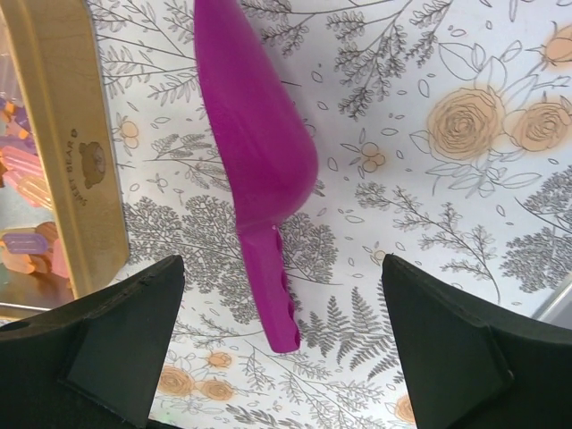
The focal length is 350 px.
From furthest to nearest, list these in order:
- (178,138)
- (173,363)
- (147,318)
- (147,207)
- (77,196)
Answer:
(173,363), (147,207), (178,138), (77,196), (147,318)

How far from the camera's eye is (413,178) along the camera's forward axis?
0.206m

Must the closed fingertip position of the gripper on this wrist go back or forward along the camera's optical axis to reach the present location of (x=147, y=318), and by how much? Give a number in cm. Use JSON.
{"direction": "back", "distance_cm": 3.9}

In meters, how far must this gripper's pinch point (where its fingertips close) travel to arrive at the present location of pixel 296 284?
0.103

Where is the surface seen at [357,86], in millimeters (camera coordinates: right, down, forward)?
(38, -70, 186)

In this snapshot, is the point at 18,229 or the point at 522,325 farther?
the point at 18,229

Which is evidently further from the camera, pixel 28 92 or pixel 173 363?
pixel 173 363

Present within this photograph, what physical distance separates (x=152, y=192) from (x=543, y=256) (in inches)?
9.99

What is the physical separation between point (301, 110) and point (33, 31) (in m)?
0.126

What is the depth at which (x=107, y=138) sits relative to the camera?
0.207 meters

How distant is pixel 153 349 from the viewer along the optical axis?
0.376ft

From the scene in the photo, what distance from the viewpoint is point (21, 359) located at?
5.8 centimetres

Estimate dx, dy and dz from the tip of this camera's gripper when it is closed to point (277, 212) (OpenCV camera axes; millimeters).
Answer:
(-3, -22, 25)

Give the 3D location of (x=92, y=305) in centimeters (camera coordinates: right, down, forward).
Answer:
(-5.0, 2.3, 9.0)

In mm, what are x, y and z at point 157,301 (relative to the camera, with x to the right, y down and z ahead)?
(-43, 28, 118)

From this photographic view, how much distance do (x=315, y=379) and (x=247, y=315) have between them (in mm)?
84

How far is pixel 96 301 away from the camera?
93mm

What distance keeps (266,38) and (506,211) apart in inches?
6.70

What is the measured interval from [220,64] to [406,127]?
110 mm

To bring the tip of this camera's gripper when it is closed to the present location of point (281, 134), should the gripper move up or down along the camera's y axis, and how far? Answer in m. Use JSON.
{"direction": "up", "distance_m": 0.056}

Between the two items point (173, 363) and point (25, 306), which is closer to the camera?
point (25, 306)

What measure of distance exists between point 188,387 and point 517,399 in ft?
0.994

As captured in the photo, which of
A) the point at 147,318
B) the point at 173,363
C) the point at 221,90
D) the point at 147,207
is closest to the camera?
the point at 147,318

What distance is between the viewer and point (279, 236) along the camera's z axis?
0.685 ft

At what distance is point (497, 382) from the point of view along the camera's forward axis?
68mm

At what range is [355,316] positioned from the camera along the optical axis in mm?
257

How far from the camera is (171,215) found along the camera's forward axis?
232 mm
